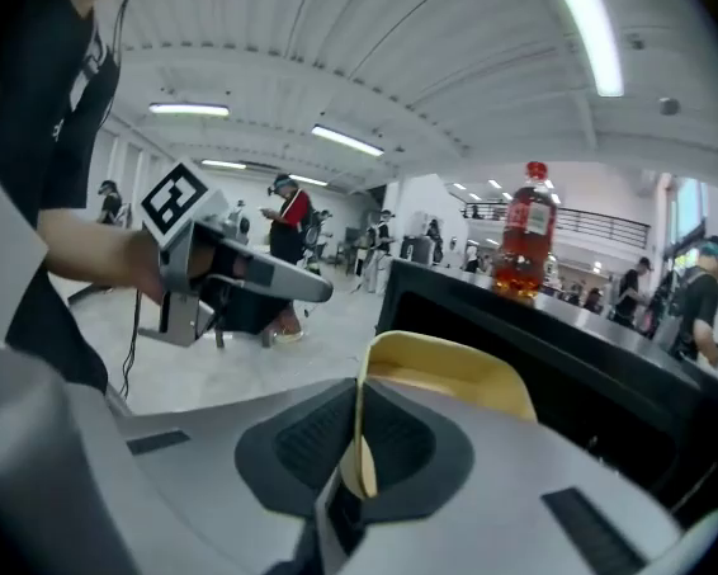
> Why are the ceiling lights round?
The ceiling lights aren't round; they are long and straight.
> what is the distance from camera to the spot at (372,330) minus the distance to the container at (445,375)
2088mm
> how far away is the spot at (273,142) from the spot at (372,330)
3990mm
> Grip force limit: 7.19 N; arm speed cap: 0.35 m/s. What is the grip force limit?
7.19 N
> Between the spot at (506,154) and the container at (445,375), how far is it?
3244mm
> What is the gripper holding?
A yellow tray-like object
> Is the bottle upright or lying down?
The bottle is standing upright.
